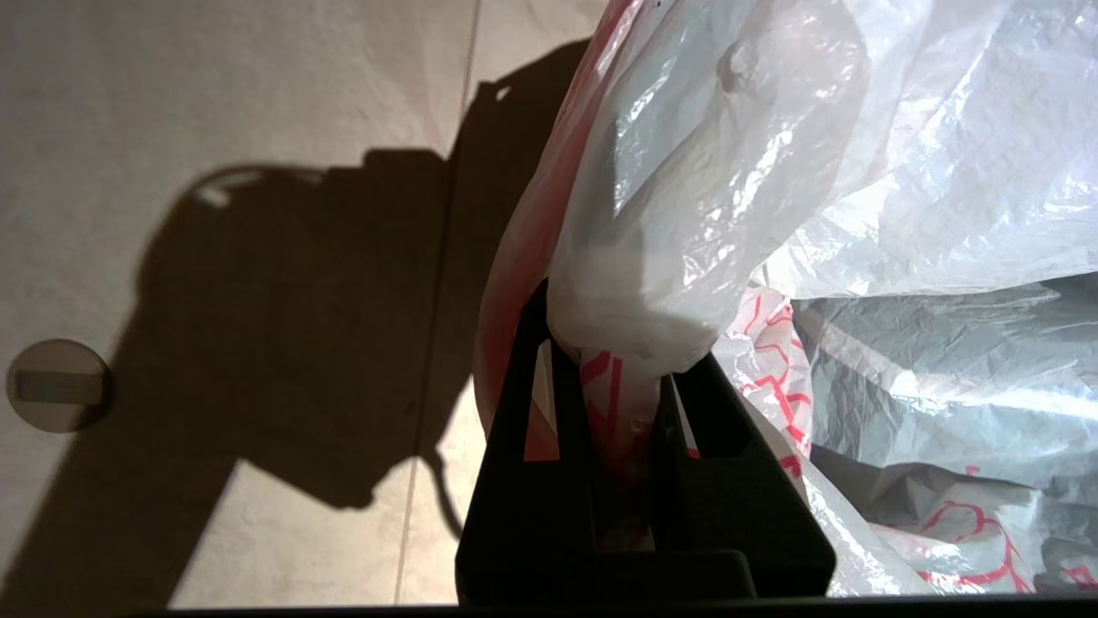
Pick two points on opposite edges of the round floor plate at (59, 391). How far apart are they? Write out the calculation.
True size ≈ 6.0 cm
Edge pixels: (59, 338), (59, 433)
Apparent size = 433 − 338 = 95 px
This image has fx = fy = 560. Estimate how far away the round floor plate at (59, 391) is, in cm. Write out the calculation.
Depth = focal length × true size / apparent size = 560 × 6.0 / 95 = 35.4 cm
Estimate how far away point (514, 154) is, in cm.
36.4
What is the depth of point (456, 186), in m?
0.363
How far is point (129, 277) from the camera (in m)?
0.344
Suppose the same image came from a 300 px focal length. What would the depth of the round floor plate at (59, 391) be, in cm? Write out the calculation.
Depth = focal length × true size / apparent size = 300 × 6.0 / 95 = 18.9 cm
